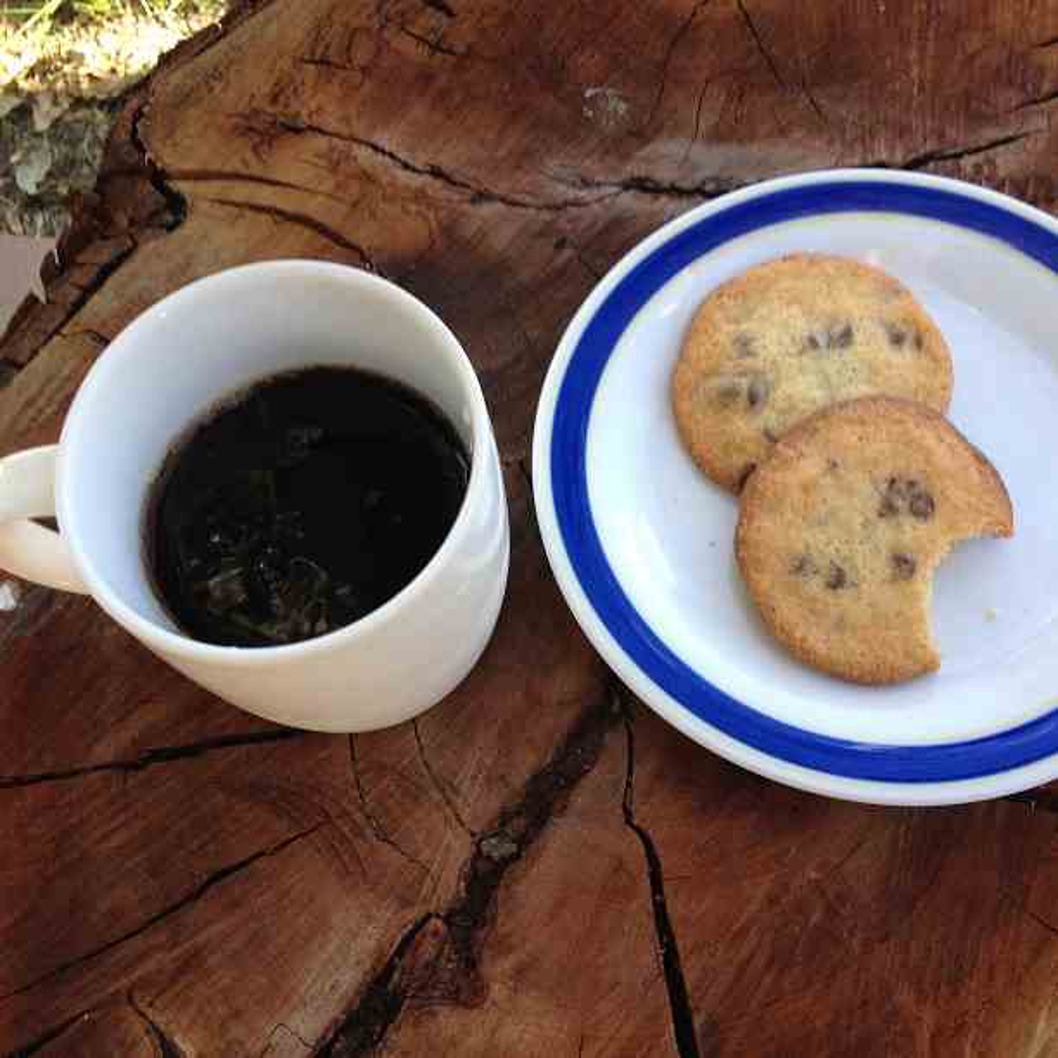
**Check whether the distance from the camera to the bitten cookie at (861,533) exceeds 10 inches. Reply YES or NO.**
YES

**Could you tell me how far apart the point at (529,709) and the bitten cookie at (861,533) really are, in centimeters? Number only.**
8.3

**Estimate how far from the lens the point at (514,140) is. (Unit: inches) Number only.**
17.6

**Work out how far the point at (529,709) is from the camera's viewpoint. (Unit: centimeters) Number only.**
40.0

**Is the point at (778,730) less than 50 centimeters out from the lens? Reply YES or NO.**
YES

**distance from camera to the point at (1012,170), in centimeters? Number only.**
44.1

